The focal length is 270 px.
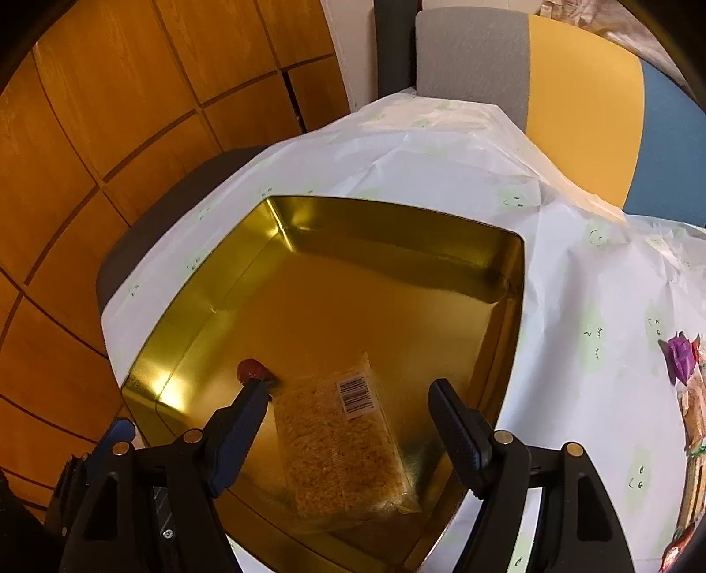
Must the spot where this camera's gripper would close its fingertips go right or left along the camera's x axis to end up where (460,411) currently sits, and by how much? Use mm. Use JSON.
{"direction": "right", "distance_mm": 38}

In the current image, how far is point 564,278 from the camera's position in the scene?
190 millimetres

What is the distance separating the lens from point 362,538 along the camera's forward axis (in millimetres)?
130

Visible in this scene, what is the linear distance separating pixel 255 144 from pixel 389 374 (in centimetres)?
98.2

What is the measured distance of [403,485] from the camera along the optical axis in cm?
12.7

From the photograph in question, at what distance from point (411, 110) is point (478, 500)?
73.2 cm

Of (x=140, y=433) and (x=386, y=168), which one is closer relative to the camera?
(x=140, y=433)

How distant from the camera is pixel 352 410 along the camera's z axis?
0.156 m

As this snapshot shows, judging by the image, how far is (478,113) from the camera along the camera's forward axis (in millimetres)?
480

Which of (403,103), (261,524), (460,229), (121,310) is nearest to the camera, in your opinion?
(261,524)

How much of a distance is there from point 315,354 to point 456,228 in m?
0.157

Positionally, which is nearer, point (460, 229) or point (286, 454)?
point (286, 454)

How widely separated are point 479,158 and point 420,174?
123 millimetres

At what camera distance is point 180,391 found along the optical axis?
22.3 centimetres

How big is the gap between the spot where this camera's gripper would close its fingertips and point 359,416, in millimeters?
38

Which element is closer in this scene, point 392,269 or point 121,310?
point 392,269

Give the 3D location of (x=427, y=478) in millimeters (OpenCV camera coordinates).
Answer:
(52, 112, 146)

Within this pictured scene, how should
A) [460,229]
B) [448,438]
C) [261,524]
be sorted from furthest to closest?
1. [460,229]
2. [261,524]
3. [448,438]

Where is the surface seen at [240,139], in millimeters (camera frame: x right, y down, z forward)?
(-377, -591, 766)

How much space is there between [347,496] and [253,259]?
0.261 meters

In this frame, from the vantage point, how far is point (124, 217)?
549 millimetres

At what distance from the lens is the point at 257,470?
17.0 centimetres

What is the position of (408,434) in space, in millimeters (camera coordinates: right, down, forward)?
(41, 87, 166)

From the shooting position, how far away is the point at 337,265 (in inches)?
10.47

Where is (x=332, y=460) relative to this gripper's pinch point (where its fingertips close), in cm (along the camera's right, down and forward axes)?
(-1.0, 5.5, 1.3)

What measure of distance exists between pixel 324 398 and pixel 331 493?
0.201ft

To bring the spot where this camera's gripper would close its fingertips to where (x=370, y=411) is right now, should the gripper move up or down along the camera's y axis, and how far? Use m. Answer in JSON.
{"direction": "down", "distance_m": 0.026}
